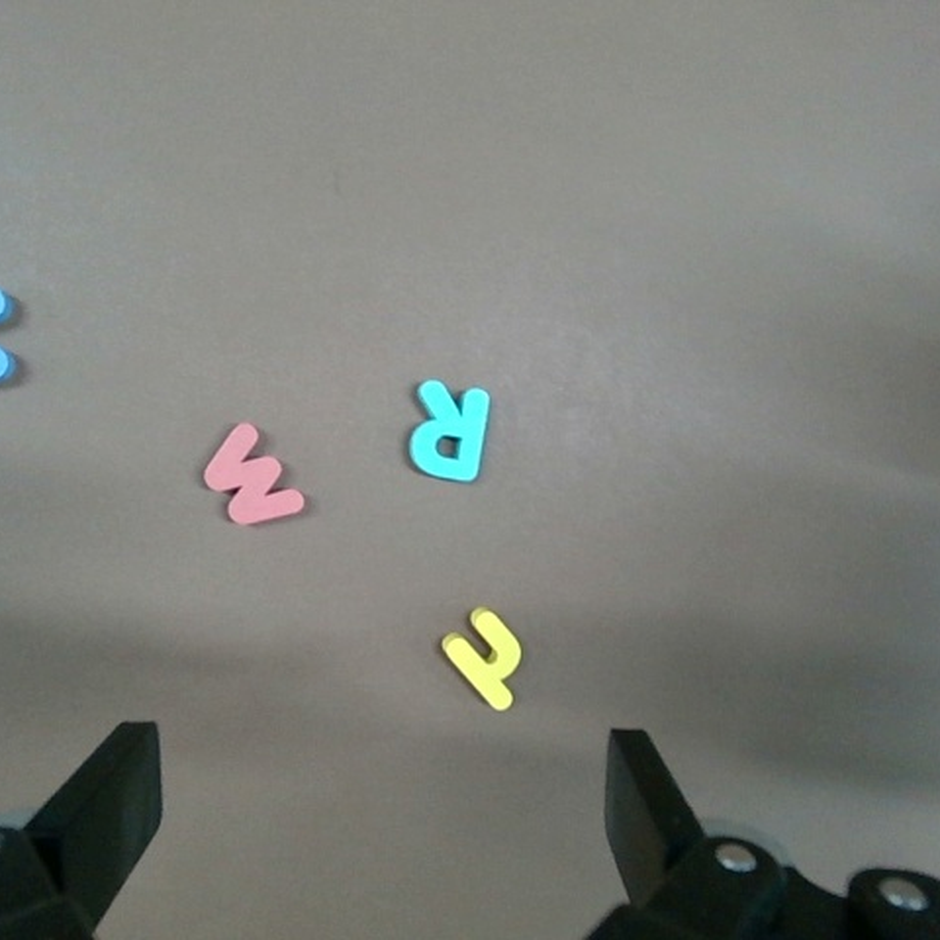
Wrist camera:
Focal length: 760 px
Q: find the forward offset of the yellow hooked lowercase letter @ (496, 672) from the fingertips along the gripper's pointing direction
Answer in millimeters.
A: The yellow hooked lowercase letter @ (496, 672): 115 mm.
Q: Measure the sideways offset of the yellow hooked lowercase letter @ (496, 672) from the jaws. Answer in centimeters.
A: Roughly 3.4 cm right.
